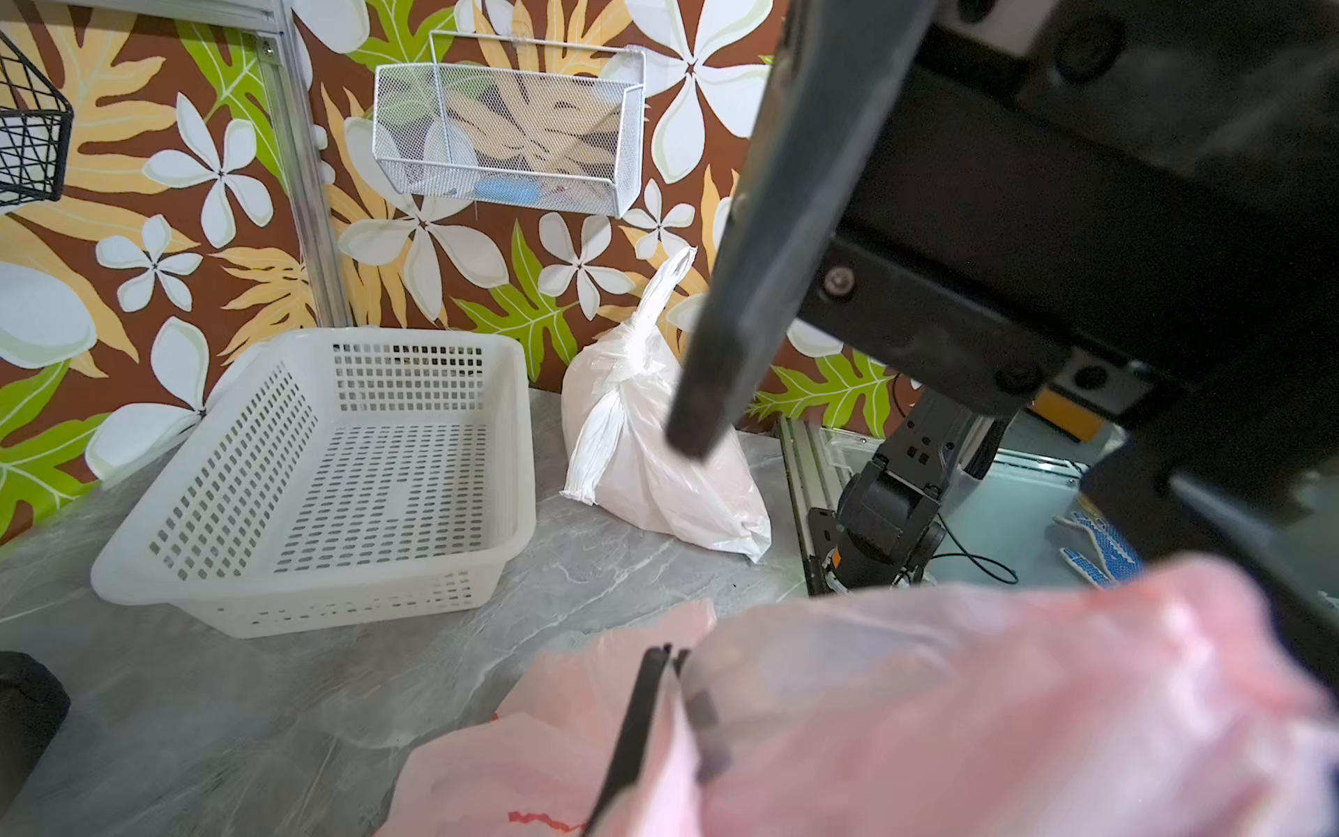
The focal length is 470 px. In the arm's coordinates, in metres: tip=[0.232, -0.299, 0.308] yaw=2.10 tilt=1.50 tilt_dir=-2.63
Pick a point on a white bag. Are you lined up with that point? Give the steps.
White bag: pixel (694, 501)
Where the gripper would land if it went straight down: (666, 679)
Offset right in the picture ≈ 0.066 m
Offset up in the picture ≈ 0.313 m
Picture right, in the arm's axes = (cos(yaw), sin(yaw)) = (cos(2.10), sin(2.10)) = (-0.505, 0.863)
Picture up, in the arm's axes = (-sin(yaw), cos(yaw)) = (-0.863, -0.505)
Move = offset right * picture right + offset up * picture up = 0.066 * (-0.505, 0.863) + 0.313 * (-0.863, -0.505) = (-0.303, -0.101) m
Target = tip + move = (0.232, -0.299) + (-0.303, -0.101) = (-0.071, -0.400) m
Distance to move = sqrt((-0.303)^2 + (-0.101)^2) = 0.319 m
Lined up (within 0.02 m)? 0.319 >= 0.02, so no
